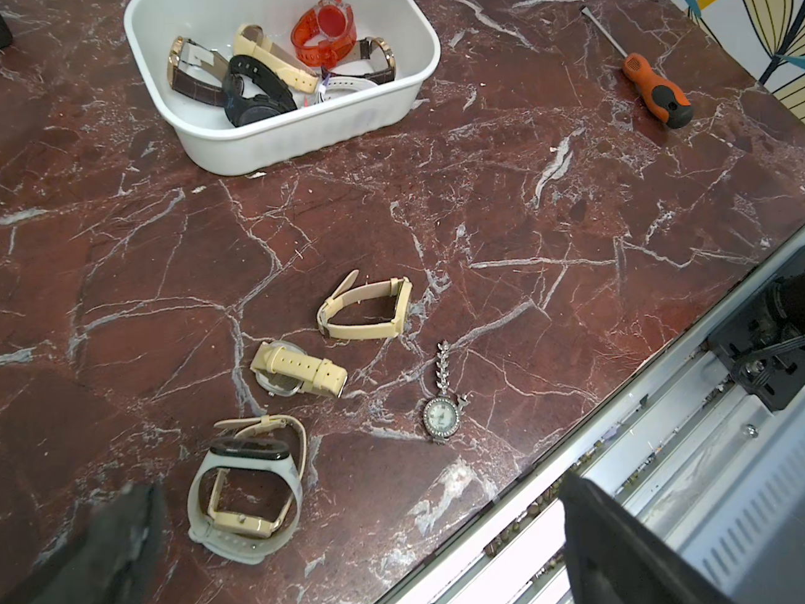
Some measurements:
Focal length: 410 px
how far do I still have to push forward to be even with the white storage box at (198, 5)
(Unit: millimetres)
~364 millimetres
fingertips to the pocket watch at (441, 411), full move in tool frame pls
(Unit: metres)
0.058 metres right / 0.136 metres down / 0.158 metres forward
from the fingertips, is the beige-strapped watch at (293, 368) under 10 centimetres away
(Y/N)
N
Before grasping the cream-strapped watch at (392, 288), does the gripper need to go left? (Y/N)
N
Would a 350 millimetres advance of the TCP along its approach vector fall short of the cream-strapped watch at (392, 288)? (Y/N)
N
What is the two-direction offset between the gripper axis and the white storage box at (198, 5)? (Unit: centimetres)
14.4 centimetres left / 11.3 centimetres up
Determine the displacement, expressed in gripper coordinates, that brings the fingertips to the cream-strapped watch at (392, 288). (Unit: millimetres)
24 millimetres right / 72 millimetres down / 213 millimetres forward
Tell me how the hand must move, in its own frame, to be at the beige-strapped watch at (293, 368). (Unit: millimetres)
42 millimetres left / 85 millimetres down / 143 millimetres forward
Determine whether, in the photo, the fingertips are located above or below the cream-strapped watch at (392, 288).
below
